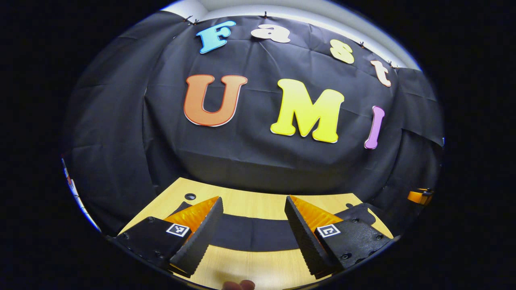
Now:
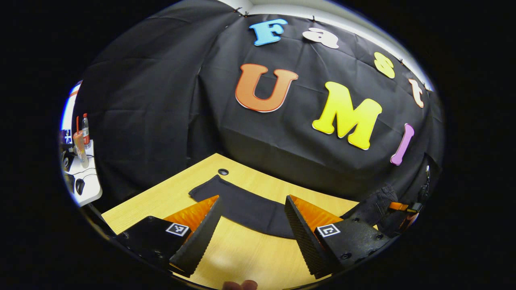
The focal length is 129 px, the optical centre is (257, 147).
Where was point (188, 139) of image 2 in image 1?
[149, 167]
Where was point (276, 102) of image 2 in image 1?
[227, 113]
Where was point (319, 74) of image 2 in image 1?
[270, 73]
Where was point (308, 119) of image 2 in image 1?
[265, 124]
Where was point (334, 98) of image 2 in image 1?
[290, 96]
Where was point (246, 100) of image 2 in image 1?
[196, 115]
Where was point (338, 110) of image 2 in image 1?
[296, 108]
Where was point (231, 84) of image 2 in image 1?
[178, 101]
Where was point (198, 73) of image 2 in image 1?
[144, 95]
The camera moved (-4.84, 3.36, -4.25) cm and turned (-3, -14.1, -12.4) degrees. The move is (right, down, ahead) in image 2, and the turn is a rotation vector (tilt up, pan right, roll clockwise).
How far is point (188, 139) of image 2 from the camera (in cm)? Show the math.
Match in image 1: (149, 167)
Lens distortion: too large to triangulate
Estimated depth ≈ 77.5 cm
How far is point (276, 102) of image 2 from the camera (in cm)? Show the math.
Match in image 1: (227, 113)
Lens distortion: too large to triangulate
Estimated depth ≈ 58.7 cm
